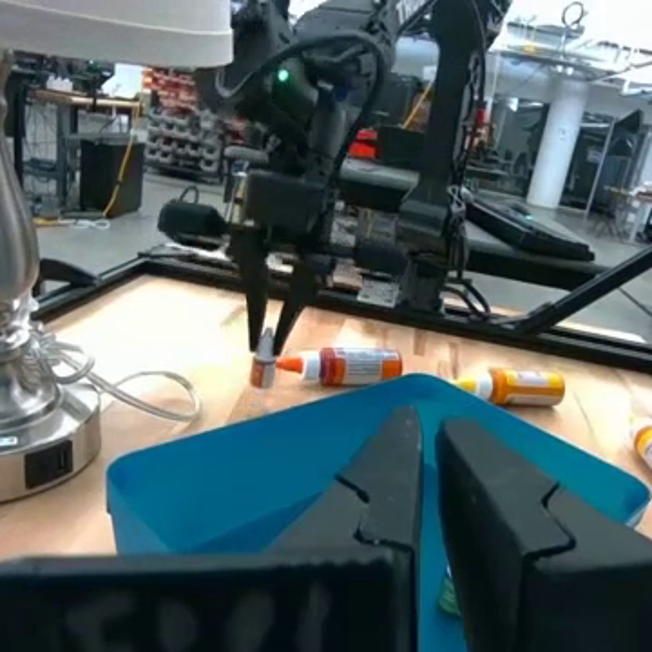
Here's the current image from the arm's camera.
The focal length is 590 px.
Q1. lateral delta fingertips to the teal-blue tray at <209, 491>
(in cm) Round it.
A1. left: 11 cm

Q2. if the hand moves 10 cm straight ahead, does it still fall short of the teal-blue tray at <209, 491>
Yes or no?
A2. yes

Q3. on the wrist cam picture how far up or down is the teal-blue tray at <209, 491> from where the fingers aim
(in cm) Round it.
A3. down: 14 cm

